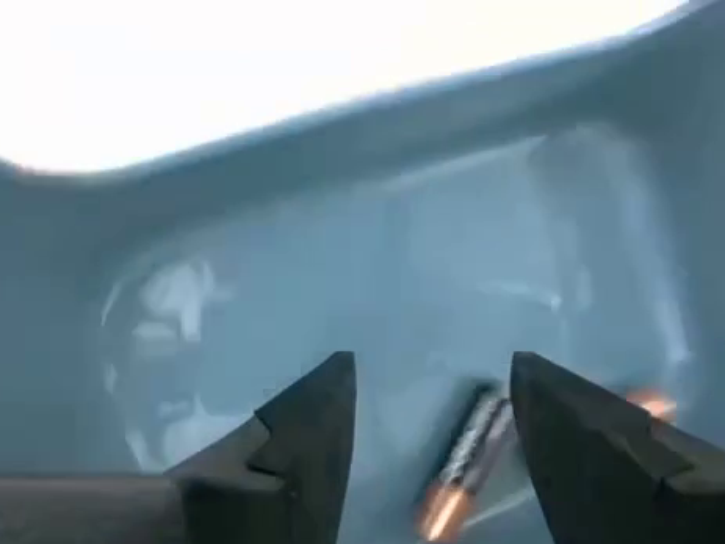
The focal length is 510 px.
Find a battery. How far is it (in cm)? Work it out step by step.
Pixel: (489, 430)
Edges: (448, 456), (487, 475)
Size in the image = √((487 - 448)² + (475 - 456)²) = 43 px
Real size ≈ 1.4 cm
Depth = focal length × real size / size in the image = 510 × 1.4 / 43 = 16.6 cm
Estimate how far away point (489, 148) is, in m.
0.161
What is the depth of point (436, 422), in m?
0.161
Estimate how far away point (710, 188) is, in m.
0.152
